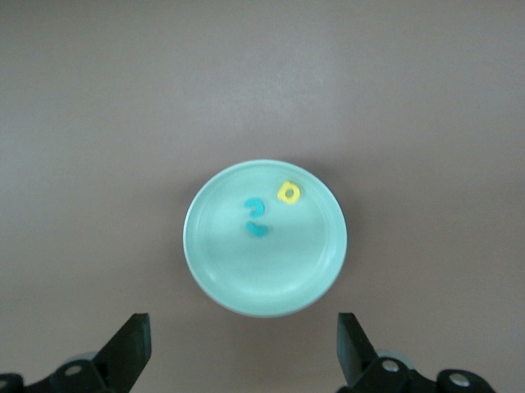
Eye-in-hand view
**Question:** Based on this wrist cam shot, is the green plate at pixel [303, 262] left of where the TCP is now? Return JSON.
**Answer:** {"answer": false}

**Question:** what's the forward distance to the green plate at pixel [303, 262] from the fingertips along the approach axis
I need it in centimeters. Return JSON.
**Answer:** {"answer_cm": 23.6}

